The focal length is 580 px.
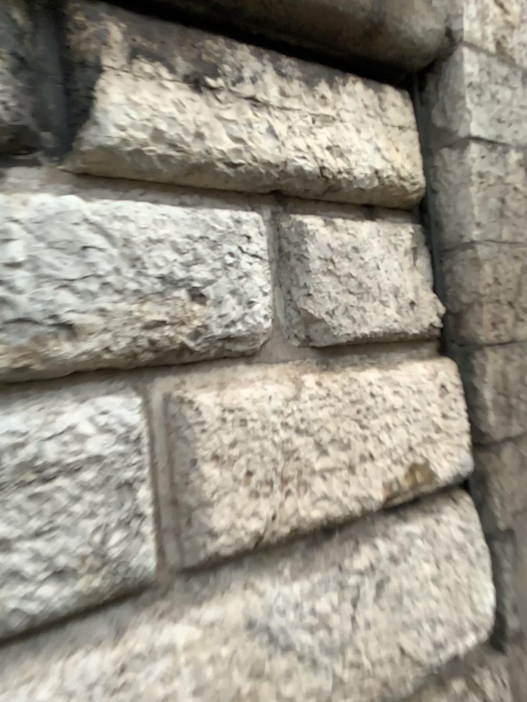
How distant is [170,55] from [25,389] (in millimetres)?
803

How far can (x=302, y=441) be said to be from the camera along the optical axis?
4.49 ft

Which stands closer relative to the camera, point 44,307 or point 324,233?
point 44,307

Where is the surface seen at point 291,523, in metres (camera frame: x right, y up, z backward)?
(0.07, -0.42, -1.35)

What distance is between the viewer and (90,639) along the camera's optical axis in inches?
43.0

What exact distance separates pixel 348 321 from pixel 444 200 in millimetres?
611

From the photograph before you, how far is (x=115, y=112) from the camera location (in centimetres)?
121

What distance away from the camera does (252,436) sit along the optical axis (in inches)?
51.0

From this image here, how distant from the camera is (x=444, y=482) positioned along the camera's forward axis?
5.56ft

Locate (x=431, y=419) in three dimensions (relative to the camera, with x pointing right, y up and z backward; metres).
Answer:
(0.48, -0.22, -1.67)

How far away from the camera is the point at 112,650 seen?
109cm

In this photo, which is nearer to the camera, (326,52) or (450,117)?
(326,52)

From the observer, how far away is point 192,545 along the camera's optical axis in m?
1.22

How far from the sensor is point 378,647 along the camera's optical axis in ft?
4.70

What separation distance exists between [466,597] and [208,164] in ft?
4.48

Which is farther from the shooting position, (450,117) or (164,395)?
(450,117)

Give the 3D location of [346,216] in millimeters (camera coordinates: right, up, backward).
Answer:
(243, 368, -1688)

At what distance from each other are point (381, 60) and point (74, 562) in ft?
5.32

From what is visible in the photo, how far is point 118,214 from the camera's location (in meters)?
1.20

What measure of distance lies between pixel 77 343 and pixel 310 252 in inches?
25.7

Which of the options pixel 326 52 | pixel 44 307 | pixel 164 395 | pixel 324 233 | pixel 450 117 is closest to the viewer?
pixel 44 307

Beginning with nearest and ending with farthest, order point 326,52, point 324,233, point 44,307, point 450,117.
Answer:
point 44,307, point 324,233, point 326,52, point 450,117

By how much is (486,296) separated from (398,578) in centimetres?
86
